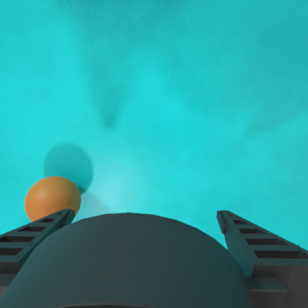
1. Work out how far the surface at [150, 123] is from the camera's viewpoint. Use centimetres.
15.5 cm.
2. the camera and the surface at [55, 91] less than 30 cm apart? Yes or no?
Yes
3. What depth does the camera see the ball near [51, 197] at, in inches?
Its depth is about 5.9 in.
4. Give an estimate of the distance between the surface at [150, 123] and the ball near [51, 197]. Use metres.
Just about 0.081 m.
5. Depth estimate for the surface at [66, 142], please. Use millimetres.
It's roughly 166 mm from the lens.
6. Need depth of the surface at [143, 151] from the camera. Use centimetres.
Depth: 16.5 cm.
